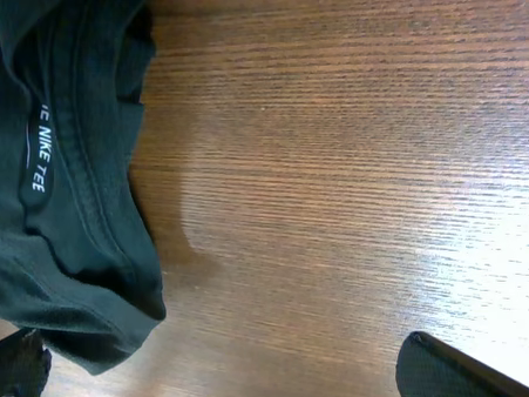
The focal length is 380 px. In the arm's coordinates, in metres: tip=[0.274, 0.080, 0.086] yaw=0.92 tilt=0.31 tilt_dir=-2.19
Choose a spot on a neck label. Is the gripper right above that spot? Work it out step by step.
Neck label: at (38, 148)
Going straight down, the gripper lands at: (287, 200)
Error right in the image ~ -0.094 m
Error up in the image ~ 0.031 m
Image right, in the arm's axes = (cos(yaw), sin(yaw)) = (cos(0.92), sin(0.92)) = (0.606, 0.796)
Image up, in the arm's axes = (-sin(yaw), cos(yaw)) = (-0.796, 0.606)
Move = error right * image right + error up * image up = -0.094 * (0.606, 0.796) + 0.031 * (-0.796, 0.606) = (-0.082, -0.056) m
New position = tip + move = (0.274, 0.080) + (-0.082, -0.056) = (0.192, 0.024) m
Distance to move = sqrt((-0.082)**2 + (-0.056)**2) = 0.099 m
Lined up (within 0.02 m)? 0.099 >= 0.02, so no
